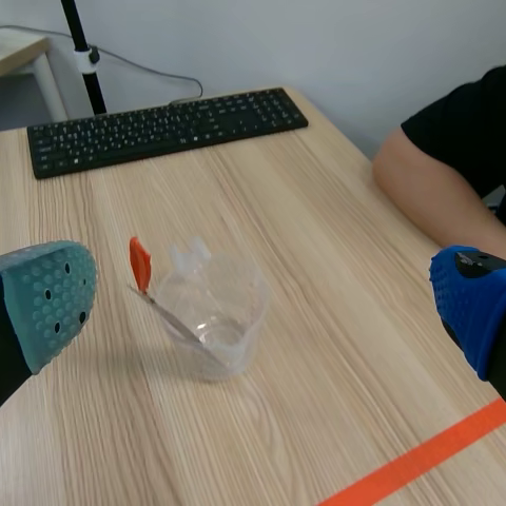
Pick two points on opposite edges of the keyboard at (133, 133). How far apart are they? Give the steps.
Actual size ≈ 40.8 cm
Edge pixels: (30, 153), (295, 104)
Size in pixels = √((295 − 30)² + (153 − 104)²) = 269 px
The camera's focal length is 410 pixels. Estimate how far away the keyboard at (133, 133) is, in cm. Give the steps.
Depth = focal length × actual size ÷ size in pixels = 410 × 40.8 ÷ 269 = 62.2 cm
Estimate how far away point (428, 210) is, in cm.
52.0
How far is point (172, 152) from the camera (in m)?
0.611
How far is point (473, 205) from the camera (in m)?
0.501
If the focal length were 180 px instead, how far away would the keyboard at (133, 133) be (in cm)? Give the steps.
Depth = focal length × actual size ÷ size in pixels = 180 × 40.8 ÷ 269 = 27.3 cm
